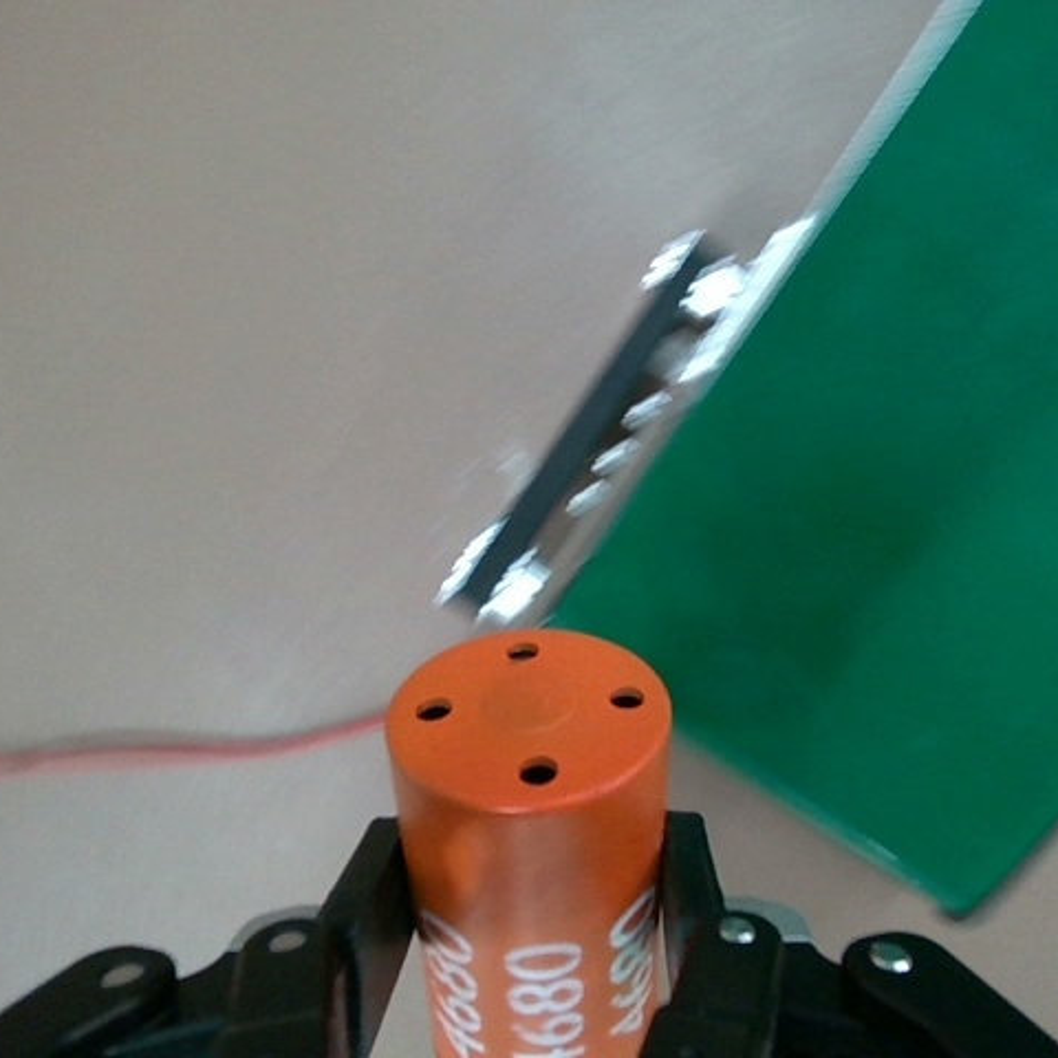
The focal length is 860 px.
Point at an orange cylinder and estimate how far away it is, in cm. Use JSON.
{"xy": [527, 737], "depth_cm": 12.8}
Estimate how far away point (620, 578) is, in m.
0.232
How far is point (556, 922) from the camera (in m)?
0.127
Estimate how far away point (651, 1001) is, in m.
0.150
